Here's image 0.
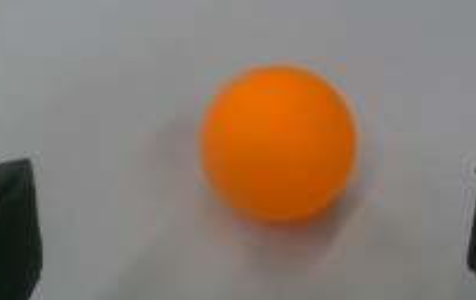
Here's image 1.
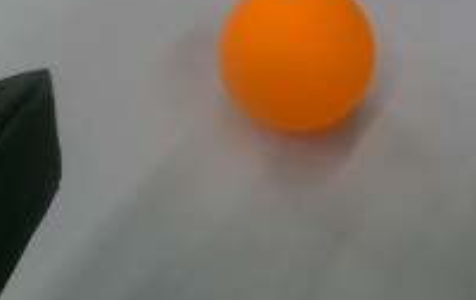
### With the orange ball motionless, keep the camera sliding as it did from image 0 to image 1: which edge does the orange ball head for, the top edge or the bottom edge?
the top edge

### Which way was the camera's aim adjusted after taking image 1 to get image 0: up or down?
up

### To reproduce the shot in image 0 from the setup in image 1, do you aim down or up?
up

